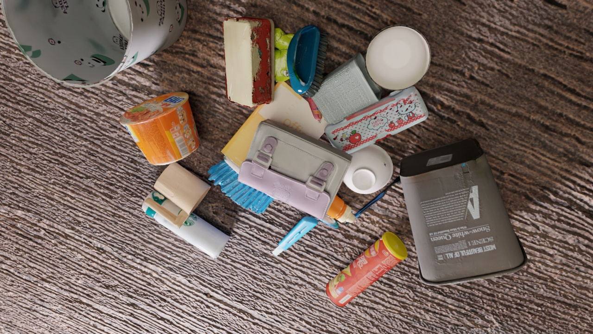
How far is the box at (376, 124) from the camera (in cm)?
85.1
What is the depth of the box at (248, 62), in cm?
83.4
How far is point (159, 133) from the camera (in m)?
0.861
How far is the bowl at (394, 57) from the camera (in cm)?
79.1
